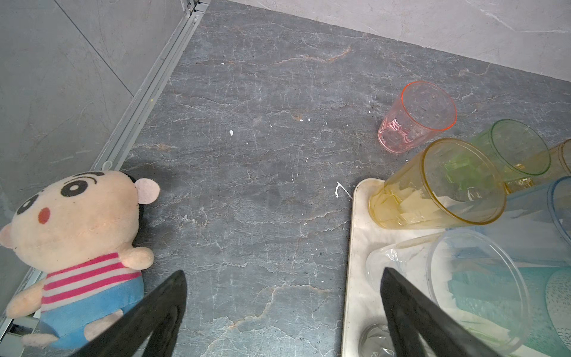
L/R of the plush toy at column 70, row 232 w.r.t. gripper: left
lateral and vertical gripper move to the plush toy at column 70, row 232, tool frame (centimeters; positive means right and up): (-21.4, -5.3)
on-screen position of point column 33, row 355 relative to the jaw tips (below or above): below
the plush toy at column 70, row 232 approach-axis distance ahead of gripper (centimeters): 8.9
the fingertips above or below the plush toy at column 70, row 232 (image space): below
